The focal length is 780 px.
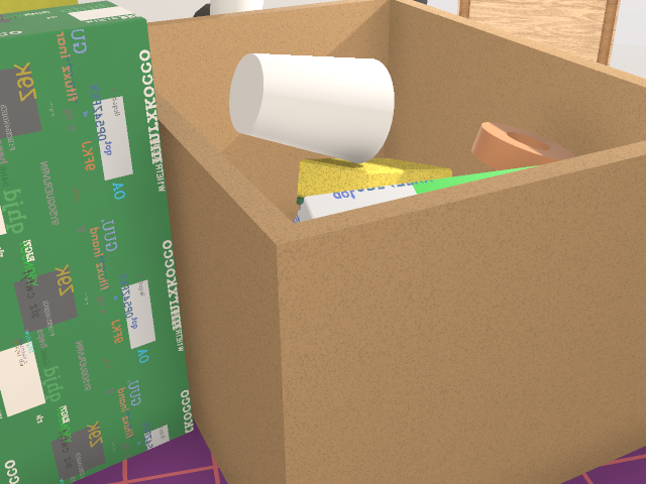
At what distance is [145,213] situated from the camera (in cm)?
44.4

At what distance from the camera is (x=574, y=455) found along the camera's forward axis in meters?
0.482

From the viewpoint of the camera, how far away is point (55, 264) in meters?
0.424

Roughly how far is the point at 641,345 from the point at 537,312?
0.101 m

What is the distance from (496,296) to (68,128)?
233 millimetres

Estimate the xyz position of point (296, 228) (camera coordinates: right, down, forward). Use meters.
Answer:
(-0.011, -0.006, 0.322)

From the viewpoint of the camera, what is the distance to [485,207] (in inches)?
13.91

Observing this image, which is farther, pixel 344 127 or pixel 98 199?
pixel 344 127

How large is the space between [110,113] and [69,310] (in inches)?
4.56

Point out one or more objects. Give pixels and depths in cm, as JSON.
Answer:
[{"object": "cup", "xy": [314, 103], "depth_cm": 51.5}]

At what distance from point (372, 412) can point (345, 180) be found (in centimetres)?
20.6

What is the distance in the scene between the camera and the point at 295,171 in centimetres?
75.9

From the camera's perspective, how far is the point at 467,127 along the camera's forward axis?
660 mm

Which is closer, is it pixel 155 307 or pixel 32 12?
pixel 32 12

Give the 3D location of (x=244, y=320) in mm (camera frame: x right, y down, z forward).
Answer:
(-38, 38, 374)

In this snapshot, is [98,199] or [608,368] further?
[608,368]

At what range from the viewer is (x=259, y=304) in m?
0.346

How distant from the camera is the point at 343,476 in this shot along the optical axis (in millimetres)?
390
